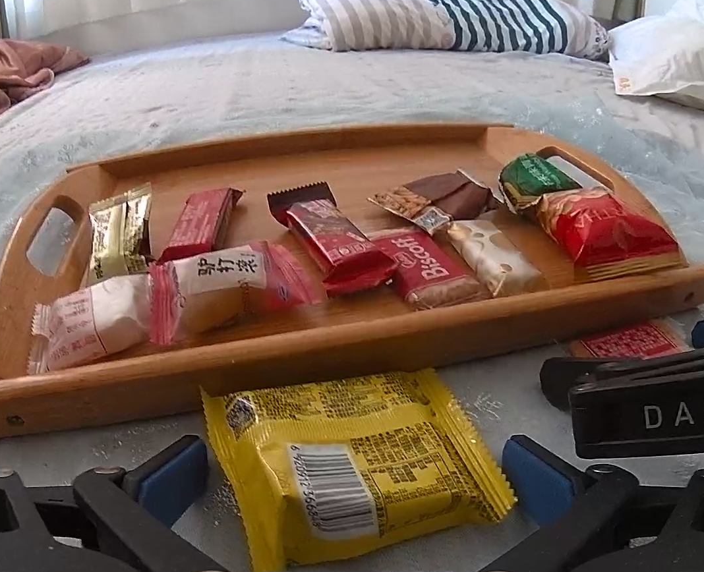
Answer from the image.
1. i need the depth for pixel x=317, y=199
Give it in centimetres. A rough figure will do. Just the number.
27
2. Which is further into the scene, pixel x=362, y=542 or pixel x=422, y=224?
pixel x=422, y=224
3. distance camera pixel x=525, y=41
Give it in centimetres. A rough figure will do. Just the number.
117
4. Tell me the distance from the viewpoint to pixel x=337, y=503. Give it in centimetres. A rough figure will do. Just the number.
12
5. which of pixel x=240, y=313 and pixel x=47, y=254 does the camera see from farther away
pixel x=47, y=254
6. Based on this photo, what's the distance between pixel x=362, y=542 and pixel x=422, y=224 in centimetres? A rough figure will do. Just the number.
18
